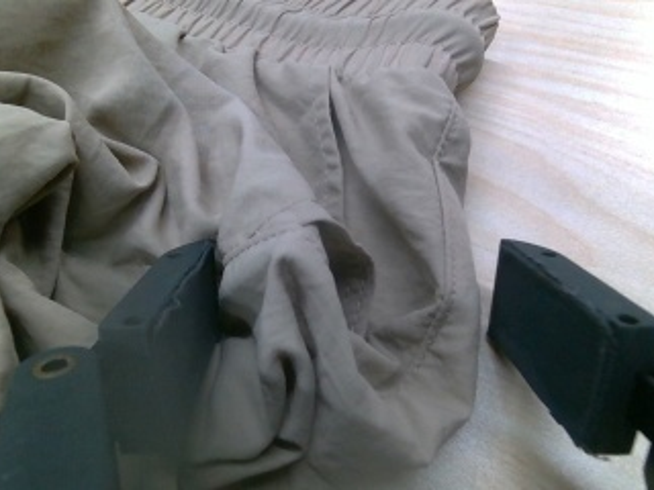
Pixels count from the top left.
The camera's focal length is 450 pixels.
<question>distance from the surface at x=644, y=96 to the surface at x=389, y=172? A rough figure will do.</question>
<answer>About 11 centimeters.</answer>
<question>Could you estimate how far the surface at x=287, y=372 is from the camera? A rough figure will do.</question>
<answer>The surface at x=287, y=372 sits about 8 centimeters away.</answer>
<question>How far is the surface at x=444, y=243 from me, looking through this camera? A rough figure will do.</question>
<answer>Looks like 9 centimeters.</answer>
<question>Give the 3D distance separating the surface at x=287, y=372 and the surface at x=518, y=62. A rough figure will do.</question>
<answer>Estimated: 14 centimeters.</answer>
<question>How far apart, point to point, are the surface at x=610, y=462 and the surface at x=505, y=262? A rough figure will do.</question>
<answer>Estimated: 4 centimeters.</answer>
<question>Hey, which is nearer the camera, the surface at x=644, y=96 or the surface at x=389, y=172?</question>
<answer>The surface at x=389, y=172 is closer to the camera.</answer>
